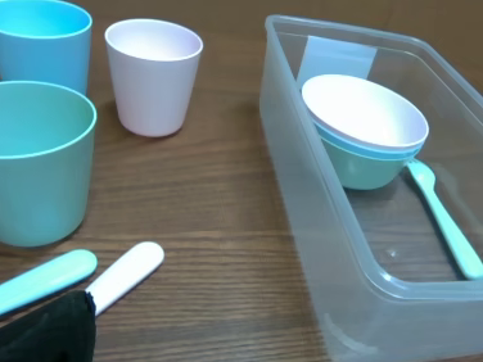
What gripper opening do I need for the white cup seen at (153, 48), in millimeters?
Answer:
64 millimeters
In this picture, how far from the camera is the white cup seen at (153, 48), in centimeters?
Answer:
37.1 centimeters
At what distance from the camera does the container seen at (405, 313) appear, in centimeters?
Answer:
19.9 centimeters
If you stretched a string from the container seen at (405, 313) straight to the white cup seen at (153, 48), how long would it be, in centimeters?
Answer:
30.6 centimeters
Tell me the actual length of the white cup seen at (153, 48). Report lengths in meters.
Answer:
0.102 meters
